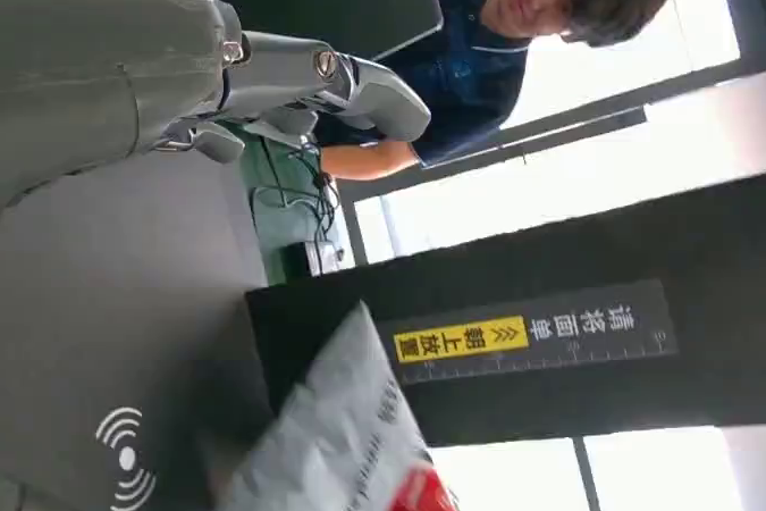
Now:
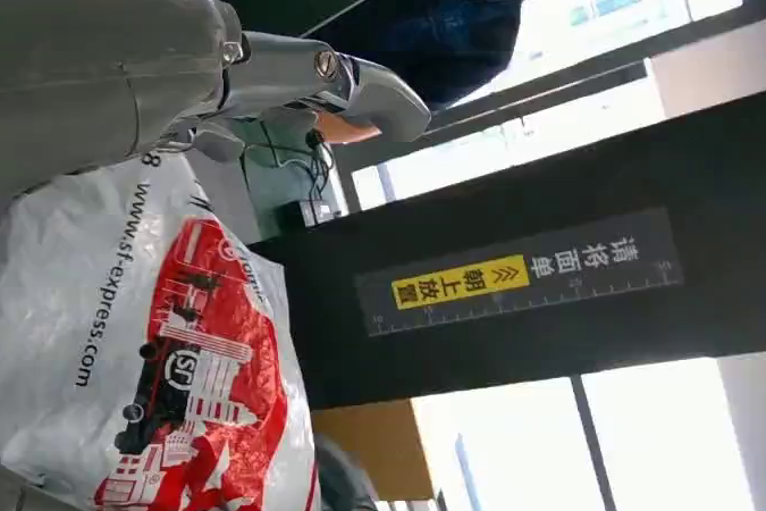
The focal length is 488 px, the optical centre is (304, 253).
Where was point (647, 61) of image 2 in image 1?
[646, 108]
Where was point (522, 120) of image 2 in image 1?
[525, 159]
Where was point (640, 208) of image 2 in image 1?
[638, 278]
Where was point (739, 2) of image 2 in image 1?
[736, 55]
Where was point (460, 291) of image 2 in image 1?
[460, 348]
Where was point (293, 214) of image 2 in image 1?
[298, 255]
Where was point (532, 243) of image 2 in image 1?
[532, 306]
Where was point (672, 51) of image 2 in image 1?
[672, 98]
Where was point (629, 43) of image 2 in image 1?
[629, 90]
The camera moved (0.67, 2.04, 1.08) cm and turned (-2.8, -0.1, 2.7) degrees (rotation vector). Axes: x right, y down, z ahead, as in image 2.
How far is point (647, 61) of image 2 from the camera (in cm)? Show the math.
In image 1: (646, 108)
Lens distortion: small
Corrected for the turn = (646, 108) rotated by (2.8, 0.1, -2.7) degrees = (645, 65)
Shift in y = 65 - 61 = 4 px, too small to triangulate
Estimated depth ~ 289.0 cm
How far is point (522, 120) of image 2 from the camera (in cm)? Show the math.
In image 1: (525, 159)
Lens distortion: small
Corrected for the turn = (525, 159) rotated by (2.8, 0.1, -2.7) degrees = (523, 123)
Shift in y = 123 - 120 = 3 px, too small to triangulate
Estimated depth ~ 318.5 cm
